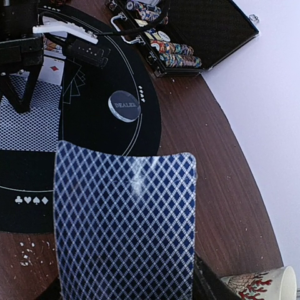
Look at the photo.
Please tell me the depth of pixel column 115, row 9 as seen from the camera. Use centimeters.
Approx. 47.8 centimetres.
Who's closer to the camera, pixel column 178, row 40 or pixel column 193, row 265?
Pixel column 193, row 265.
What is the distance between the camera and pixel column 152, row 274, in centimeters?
Approx. 6.7 centimetres.
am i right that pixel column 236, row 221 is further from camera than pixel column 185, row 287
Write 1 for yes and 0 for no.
1
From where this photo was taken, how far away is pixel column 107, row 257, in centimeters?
Approx. 6.5 centimetres.
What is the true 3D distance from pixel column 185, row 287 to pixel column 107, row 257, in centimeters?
Approx. 3.2 centimetres.
